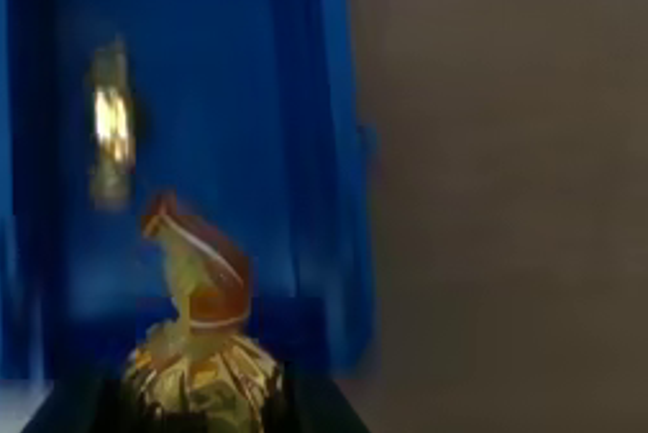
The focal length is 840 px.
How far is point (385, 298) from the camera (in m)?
0.296
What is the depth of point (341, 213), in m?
0.229
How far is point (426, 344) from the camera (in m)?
0.293
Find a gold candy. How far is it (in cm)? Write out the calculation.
Location: (203, 375)
Edge pixels: (126, 373), (279, 383)
Size in the image = sqrt((279 - 126)^2 + (383 - 373)^2) = 153 px
Actual size ≈ 1.6 cm
Depth = focal length * actual size / size in the image = 840 * 1.6 / 153 = 8.8 cm
